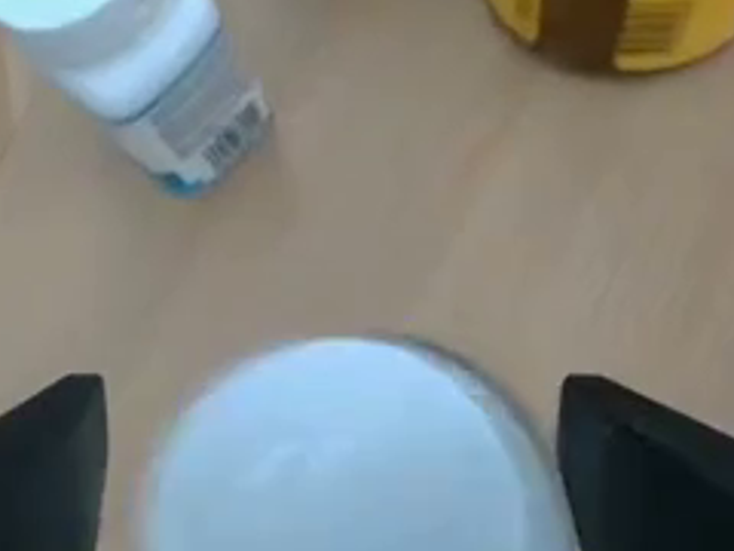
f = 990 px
camera-nearest of the spot at 261,19 and the spot at 622,32:
the spot at 622,32
spatial distance the spot at 622,32 to the spot at 133,111:
111 millimeters
estimated depth of the spot at 133,111:
212 millimeters
range to the spot at 530,19:
243 millimeters
